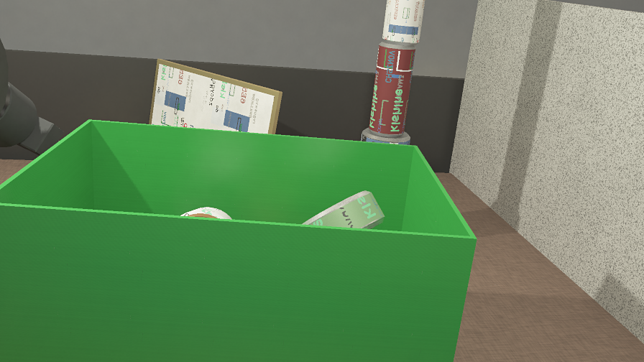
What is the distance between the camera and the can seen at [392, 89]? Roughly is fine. Approx. 88 centimeters
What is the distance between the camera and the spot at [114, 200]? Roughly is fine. Approx. 73 centimeters
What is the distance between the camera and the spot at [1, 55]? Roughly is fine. Approx. 69 centimeters
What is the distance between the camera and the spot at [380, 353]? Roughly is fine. Approx. 51 centimeters
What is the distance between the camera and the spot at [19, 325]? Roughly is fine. Approx. 49 centimeters
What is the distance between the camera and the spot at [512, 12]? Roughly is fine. Approx. 112 centimeters
